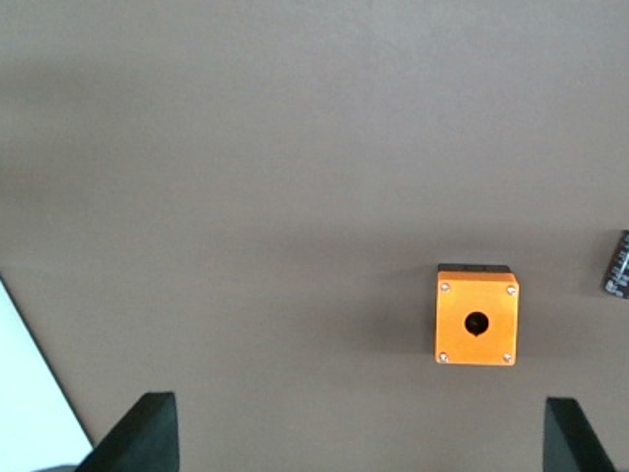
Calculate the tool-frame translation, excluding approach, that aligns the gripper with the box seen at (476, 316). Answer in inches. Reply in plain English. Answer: Aligning the claw with the box seen at (476, 316) in the tool frame takes 3.0in to the right and 4.1in down.
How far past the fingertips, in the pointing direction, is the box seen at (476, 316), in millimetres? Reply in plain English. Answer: The forward distance from the fingertips along the approach axis to the box seen at (476, 316) is 392mm.
